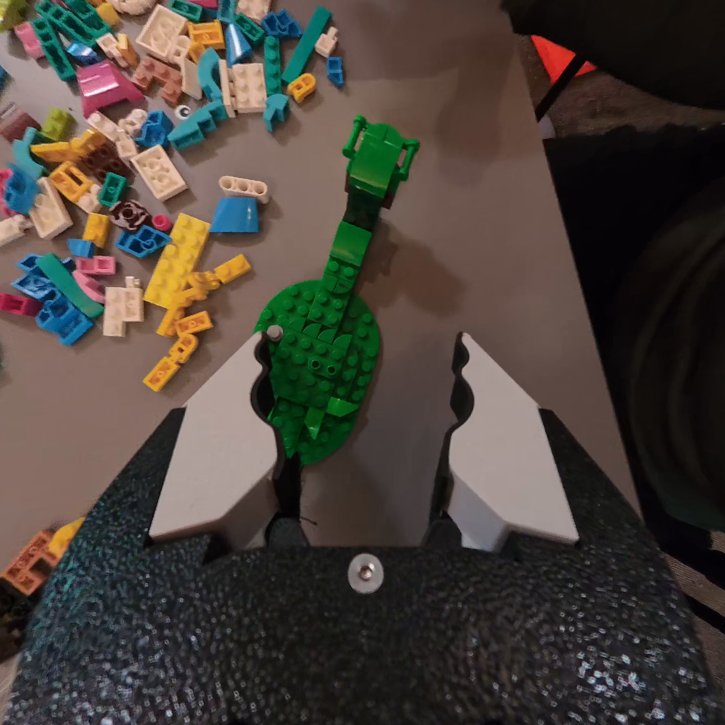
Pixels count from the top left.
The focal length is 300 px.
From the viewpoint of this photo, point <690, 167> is 26.6 centimeters away.
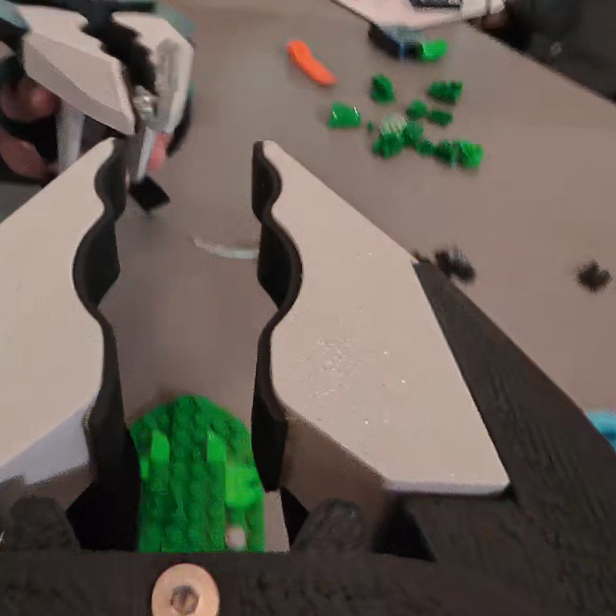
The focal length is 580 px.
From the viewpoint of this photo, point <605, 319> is 36.0 centimeters away.
